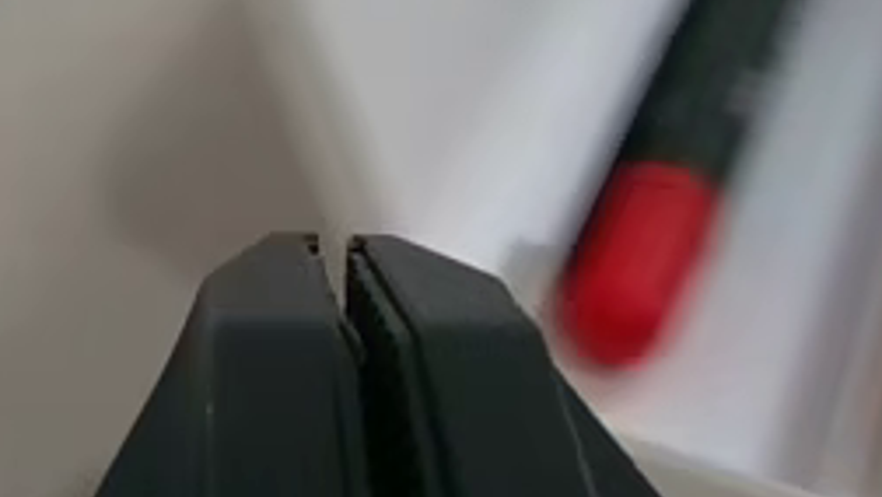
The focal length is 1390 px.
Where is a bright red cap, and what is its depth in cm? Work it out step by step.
Pixel: (628, 278)
Endpoints: (587, 238), (684, 287)
Span in pixels = √((684 - 587)² + (287 - 238)²) = 109 px
True span ≈ 1.6 cm
Distance = focal length × true span / span in pixels = 1390 × 1.6 / 109 = 20.4 cm
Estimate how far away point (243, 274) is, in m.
0.085
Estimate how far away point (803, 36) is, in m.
0.248
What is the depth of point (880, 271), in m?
0.207
